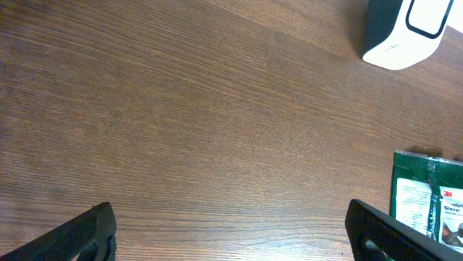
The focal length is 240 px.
Input: The green packet is how far from the camera? Roughly is fine.
Output: 36 cm.
Input: how much left or right till im lined up with the green packet
Roughly is fine.
Output: 30 cm right.
